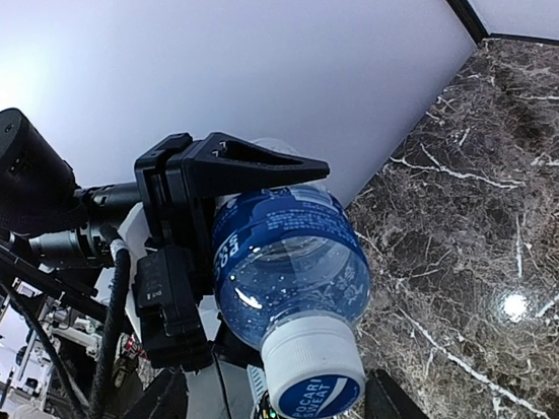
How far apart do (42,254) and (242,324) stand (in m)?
0.176

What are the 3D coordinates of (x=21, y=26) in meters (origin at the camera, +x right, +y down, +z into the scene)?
(-0.442, -0.316, 0.426)

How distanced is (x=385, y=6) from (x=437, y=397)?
650mm

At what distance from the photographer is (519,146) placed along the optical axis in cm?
41.8

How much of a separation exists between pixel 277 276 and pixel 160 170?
9.2 cm

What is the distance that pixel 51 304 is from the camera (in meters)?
0.780

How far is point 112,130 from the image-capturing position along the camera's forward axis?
0.549 meters

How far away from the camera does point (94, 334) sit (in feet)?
3.815

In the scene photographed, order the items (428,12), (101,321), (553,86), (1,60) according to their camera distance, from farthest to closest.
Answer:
(101,321) > (428,12) > (1,60) > (553,86)

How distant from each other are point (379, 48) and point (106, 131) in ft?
1.732

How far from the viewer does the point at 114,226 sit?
19.7 cm

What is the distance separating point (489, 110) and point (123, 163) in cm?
64.5

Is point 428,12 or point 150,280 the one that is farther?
point 428,12

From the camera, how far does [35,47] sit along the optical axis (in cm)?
44.9

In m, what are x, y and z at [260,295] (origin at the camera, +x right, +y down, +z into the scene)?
(-0.007, 0.030, 0.120)

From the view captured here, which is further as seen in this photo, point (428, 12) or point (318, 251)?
point (428, 12)

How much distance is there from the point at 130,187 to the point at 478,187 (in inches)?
17.95

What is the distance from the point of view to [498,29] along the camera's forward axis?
0.567 meters

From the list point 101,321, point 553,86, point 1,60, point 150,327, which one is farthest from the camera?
point 101,321

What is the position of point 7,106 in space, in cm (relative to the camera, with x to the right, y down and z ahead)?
(-48.8, -18.8, 47.3)

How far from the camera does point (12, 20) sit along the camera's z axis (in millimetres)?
416

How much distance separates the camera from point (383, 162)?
2.324 ft

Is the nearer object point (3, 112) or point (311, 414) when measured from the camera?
point (311, 414)
